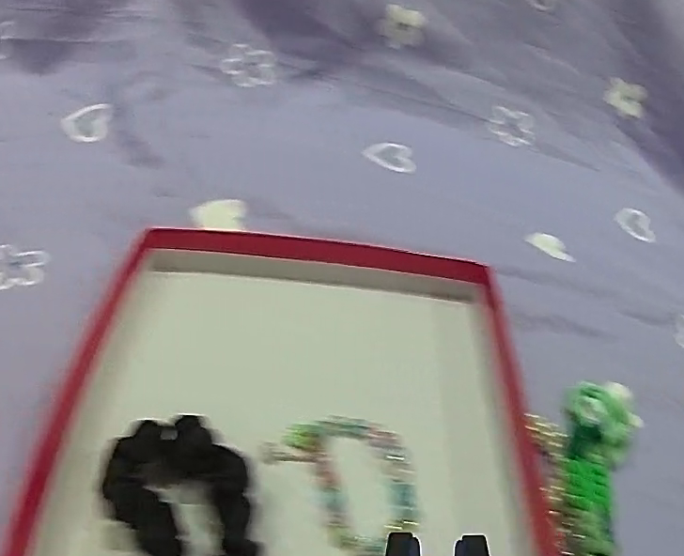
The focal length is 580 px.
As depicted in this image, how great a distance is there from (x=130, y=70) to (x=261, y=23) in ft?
0.378

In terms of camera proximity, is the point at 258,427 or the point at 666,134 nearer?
the point at 258,427

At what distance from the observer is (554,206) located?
470 mm

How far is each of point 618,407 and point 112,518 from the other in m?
0.275

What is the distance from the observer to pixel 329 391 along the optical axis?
0.933 ft

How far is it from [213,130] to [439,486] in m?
0.311

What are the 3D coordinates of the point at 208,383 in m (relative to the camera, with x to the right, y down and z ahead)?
(-0.067, 0.050, 0.279)

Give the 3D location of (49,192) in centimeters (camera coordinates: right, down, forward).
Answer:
(-19.9, -6.7, 35.8)

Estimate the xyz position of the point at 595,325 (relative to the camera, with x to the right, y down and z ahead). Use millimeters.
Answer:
(172, 28, 370)

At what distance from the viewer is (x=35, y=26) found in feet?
1.362

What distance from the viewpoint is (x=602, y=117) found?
1.761ft

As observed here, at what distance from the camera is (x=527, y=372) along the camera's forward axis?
32.6 cm

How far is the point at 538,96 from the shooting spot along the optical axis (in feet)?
1.729

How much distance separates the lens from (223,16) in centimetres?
45.2

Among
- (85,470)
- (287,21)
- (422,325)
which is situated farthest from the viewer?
(287,21)

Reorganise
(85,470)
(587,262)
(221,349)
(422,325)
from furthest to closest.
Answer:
(587,262) > (422,325) > (221,349) > (85,470)

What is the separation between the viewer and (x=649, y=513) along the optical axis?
257mm

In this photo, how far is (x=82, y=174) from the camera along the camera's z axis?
37.7cm

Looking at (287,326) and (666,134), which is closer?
(287,326)

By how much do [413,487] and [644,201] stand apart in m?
0.423

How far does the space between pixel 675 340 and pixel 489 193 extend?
18.6 cm

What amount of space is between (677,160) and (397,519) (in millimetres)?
513
